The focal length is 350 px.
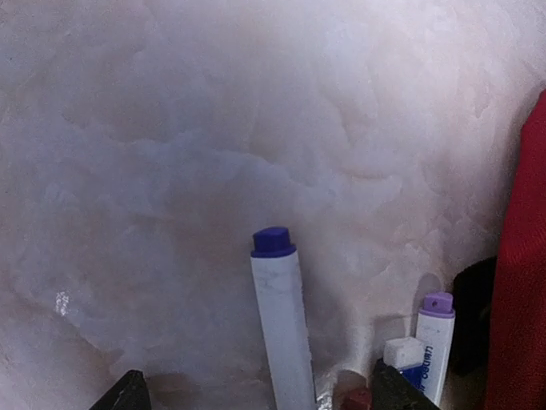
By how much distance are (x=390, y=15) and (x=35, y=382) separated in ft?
0.576

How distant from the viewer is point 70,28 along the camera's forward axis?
89 millimetres

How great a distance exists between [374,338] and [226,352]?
0.049 m

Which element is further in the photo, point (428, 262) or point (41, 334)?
point (428, 262)

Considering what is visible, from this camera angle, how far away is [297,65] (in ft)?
0.341

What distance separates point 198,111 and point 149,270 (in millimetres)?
47

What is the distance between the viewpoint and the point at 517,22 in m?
0.128

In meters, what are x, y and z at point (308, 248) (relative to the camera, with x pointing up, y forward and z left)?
(-0.013, 0.104, -0.011)

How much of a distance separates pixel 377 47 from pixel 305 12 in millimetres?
27

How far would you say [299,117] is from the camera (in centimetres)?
10.4

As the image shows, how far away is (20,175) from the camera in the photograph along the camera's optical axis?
8.6 centimetres

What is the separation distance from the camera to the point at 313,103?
0.344 ft

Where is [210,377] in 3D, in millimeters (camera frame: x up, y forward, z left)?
(-53, 98, 19)

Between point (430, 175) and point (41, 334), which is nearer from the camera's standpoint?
point (41, 334)

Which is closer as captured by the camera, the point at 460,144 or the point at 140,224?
the point at 140,224

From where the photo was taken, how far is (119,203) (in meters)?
0.093

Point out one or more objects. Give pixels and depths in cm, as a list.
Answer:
- blue cap (274, 243): 9.5 cm

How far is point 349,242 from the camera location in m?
0.107
